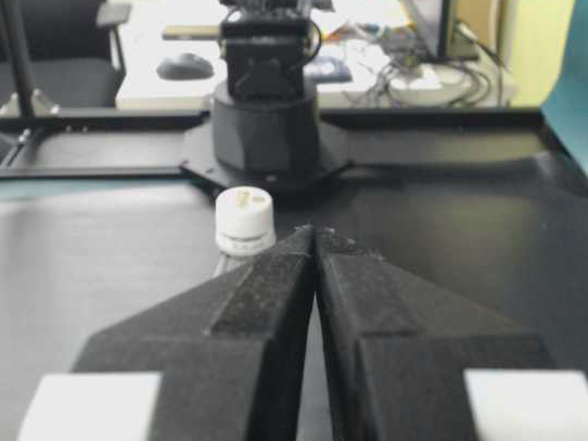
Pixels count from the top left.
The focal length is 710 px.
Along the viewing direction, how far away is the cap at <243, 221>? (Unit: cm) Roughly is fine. It's about 37 centimeters away.
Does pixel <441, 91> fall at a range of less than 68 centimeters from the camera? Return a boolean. false
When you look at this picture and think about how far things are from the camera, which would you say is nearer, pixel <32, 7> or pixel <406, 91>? Pretty sure it's pixel <406, 91>.
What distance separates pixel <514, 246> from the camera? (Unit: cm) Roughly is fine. Maybe 70 centimeters.
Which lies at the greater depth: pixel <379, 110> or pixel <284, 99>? Pixel <379, 110> sits farther back.
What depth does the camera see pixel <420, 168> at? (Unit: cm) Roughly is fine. About 86 centimeters from the camera.
